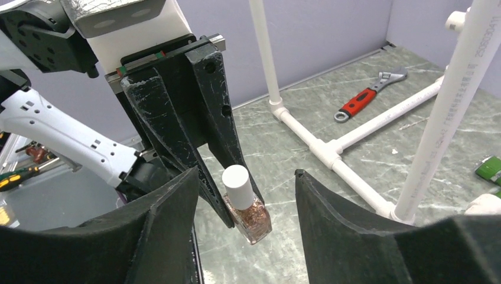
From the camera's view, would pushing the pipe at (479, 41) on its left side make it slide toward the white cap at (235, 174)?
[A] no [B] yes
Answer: A
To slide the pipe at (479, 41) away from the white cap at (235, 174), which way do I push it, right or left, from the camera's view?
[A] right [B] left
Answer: A
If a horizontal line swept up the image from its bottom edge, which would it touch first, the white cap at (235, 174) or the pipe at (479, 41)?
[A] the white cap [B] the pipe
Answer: A
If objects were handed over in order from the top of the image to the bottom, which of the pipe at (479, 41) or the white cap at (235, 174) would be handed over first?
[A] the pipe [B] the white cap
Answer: A
